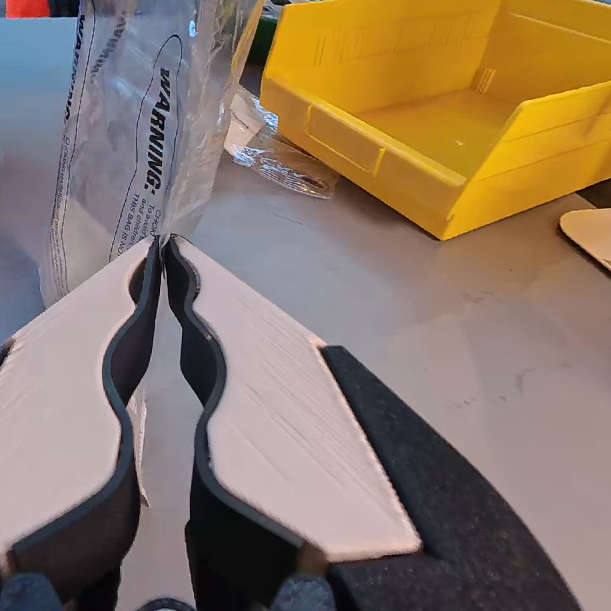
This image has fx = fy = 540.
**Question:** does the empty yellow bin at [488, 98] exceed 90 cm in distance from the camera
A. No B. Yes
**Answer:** A

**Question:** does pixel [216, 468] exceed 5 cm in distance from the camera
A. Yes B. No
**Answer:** A

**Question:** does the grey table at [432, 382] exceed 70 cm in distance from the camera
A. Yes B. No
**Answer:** B

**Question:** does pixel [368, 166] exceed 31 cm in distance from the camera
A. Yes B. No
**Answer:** A

